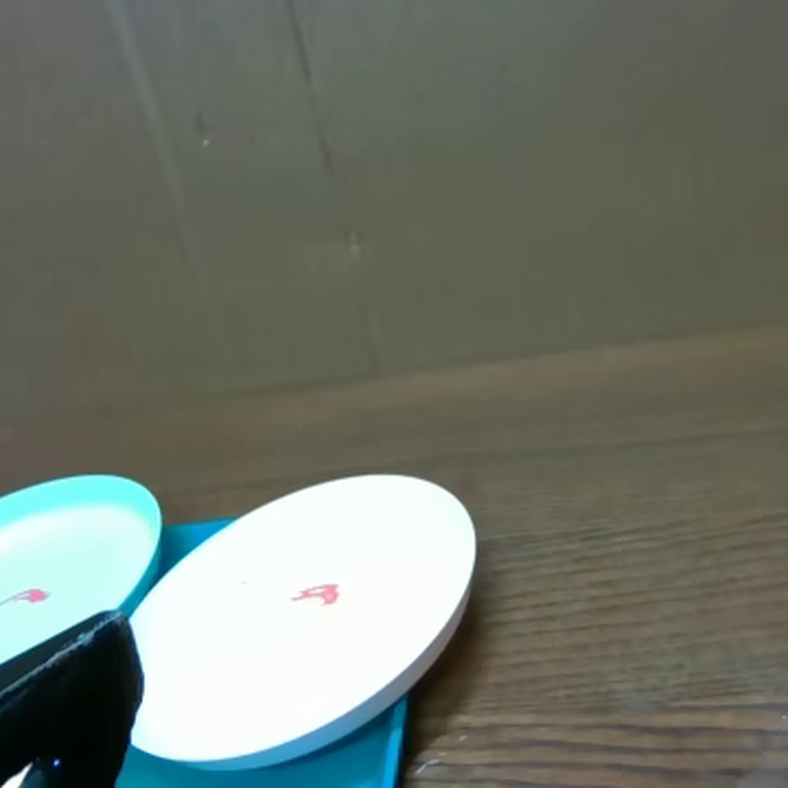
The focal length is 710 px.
The straight-line distance between the gripper tips and the plate at 36,561 is 44.9 cm.
